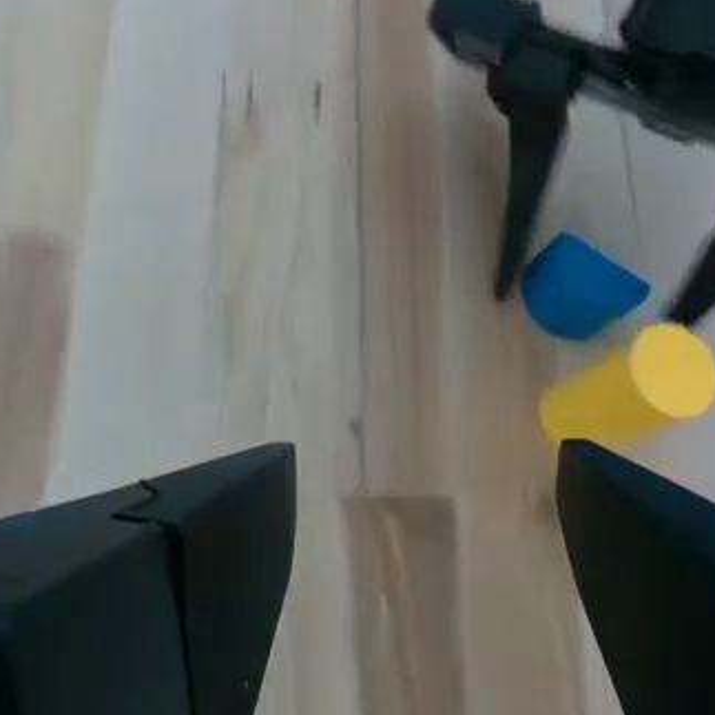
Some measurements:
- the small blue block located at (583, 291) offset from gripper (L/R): right 7 cm
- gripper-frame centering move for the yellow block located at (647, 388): right 7 cm, then down 3 cm
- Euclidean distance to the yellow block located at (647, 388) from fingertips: 13 cm
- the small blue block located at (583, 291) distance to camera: 26 cm
